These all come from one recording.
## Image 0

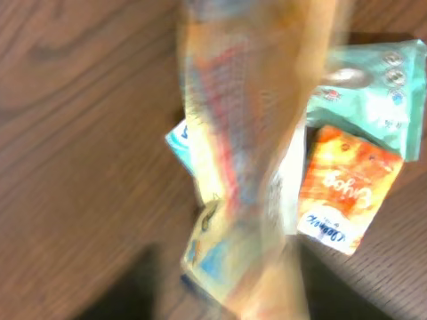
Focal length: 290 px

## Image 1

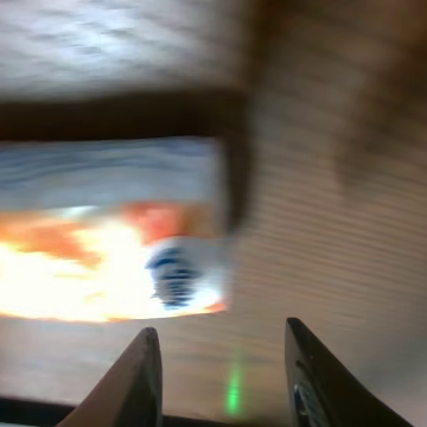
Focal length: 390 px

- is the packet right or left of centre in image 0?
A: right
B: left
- A: right
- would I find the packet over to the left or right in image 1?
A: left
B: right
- A: left
